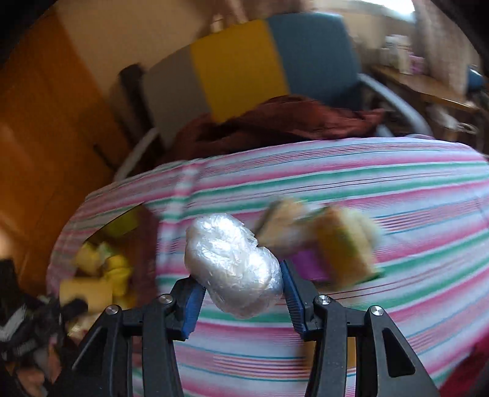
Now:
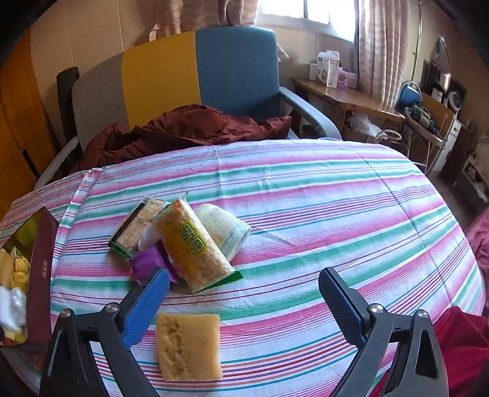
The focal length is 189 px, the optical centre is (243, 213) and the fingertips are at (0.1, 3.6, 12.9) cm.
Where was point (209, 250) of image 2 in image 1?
[358, 253]
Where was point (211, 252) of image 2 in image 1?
[360, 255]
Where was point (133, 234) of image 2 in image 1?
[274, 234]
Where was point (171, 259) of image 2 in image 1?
[320, 260]
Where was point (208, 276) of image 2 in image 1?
[355, 276]
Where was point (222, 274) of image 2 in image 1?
[366, 275]
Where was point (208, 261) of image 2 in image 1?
[356, 262]
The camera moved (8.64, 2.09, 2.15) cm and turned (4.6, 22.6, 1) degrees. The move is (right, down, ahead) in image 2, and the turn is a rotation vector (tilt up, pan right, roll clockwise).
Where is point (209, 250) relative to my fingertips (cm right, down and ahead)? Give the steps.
In image 1: (358, 253)
Lens distortion: too large to triangulate
Depth by eye ≈ 18.2 cm
Right of the camera = (x - centre x) · depth / focal length = (209 - 243) · 18.2 / 189 = -3.3 cm
Down from the camera = (y - centre y) · depth / focal length = (250 - 213) · 18.2 / 189 = 3.6 cm
From the fingertips = (right, down, depth) - fingertips = (-3.3, 3.6, 18.2) - (0.1, 3.6, 12.9) = (-3.4, 0.0, 5.3) cm
Between the fingers? no
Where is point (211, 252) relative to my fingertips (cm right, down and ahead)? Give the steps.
In image 1: (360, 255)
Lens distortion: too large to triangulate
Depth by eye ≈ 18.3 cm
Right of the camera ≈ -3.2 cm
Down from the camera ≈ 3.9 cm
From the fingertips = (right, down, depth) - fingertips = (-3.2, 3.9, 18.3) - (0.1, 3.6, 12.9) = (-3.3, 0.3, 5.4) cm
Between the fingers? no
